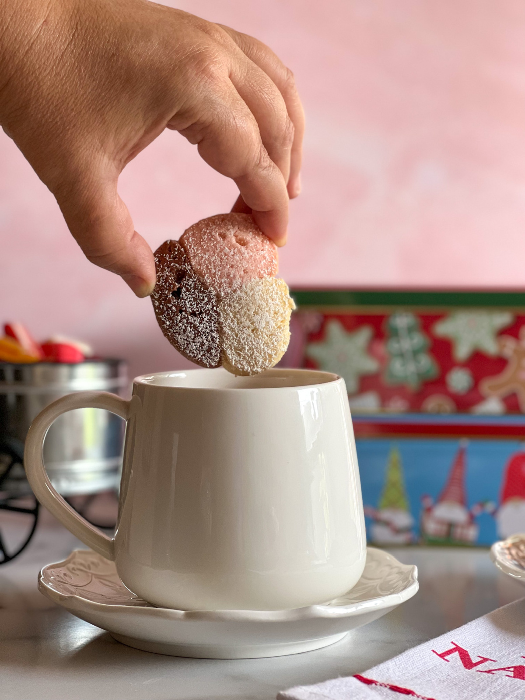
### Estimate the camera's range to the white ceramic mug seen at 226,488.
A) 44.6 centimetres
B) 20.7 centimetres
A) 44.6 centimetres

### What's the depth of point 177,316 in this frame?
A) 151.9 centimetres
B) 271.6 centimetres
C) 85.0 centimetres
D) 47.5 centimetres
D) 47.5 centimetres

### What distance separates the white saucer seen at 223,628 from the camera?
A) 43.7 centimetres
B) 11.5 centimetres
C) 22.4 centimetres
A) 43.7 centimetres

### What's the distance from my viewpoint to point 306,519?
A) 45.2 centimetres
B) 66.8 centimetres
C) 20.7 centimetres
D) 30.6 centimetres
A) 45.2 centimetres

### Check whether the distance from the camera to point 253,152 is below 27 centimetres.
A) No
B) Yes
A) No

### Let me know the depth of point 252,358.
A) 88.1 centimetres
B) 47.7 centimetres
B) 47.7 centimetres

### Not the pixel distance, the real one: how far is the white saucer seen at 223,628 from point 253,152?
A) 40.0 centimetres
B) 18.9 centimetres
B) 18.9 centimetres

